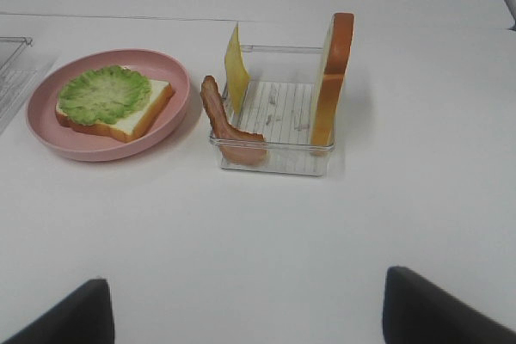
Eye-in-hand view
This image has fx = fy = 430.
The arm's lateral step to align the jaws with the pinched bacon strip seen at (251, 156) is 0.7 inches right.
